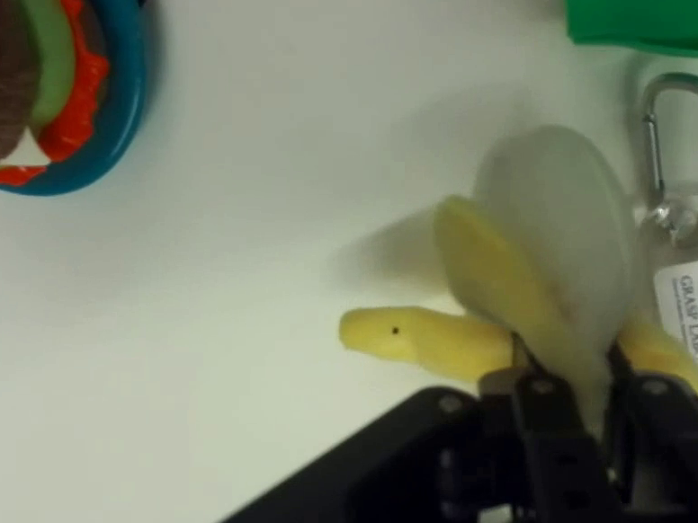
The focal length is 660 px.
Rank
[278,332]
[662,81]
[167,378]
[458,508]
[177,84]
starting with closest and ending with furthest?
[458,508] < [662,81] < [177,84] < [278,332] < [167,378]

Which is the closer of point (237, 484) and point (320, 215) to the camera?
point (320, 215)

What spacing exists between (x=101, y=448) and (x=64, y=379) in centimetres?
3.4

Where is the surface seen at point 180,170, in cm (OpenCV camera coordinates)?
(-5.3, -2.9, 22.1)

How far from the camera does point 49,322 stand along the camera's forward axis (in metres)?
0.263

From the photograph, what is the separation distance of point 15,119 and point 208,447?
0.143m

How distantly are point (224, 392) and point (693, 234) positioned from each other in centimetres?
17.2

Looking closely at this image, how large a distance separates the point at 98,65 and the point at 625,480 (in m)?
0.167

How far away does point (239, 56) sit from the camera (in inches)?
7.88

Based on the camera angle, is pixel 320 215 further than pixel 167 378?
No

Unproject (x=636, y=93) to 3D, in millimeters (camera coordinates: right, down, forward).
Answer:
(77, -46, 170)

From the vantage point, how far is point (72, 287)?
0.830 feet

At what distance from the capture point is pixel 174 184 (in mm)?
224

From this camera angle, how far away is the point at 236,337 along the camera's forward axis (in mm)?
242

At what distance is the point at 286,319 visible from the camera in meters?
0.233

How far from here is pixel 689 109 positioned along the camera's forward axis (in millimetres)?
166

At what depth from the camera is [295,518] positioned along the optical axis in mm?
93

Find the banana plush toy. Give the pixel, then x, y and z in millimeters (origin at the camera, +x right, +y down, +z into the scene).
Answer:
(528, 299), at (40, 8, 142)
